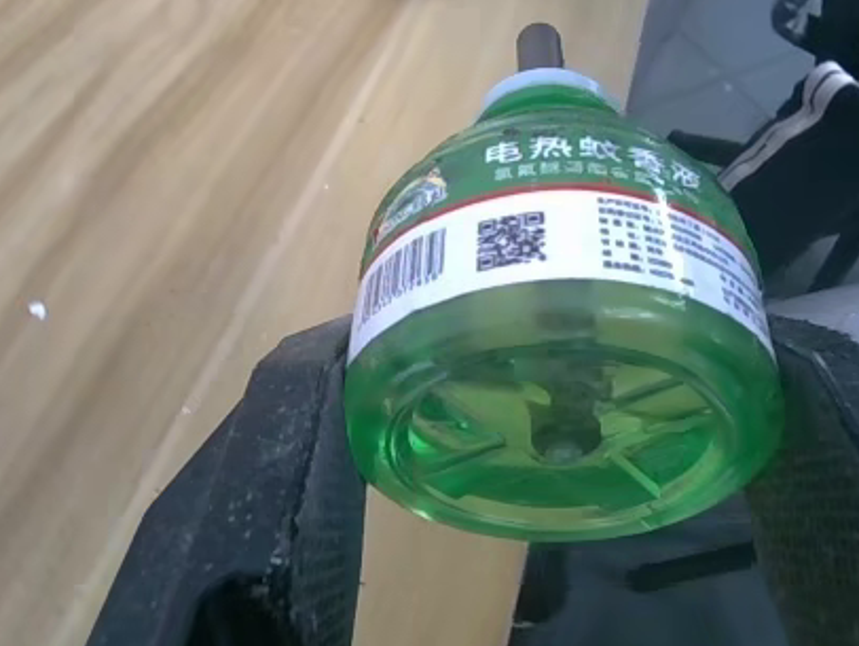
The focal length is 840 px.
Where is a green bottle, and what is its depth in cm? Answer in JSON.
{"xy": [561, 375], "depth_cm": 7.3}
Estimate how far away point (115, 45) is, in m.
0.287
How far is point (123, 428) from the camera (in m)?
0.210
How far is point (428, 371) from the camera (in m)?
0.072
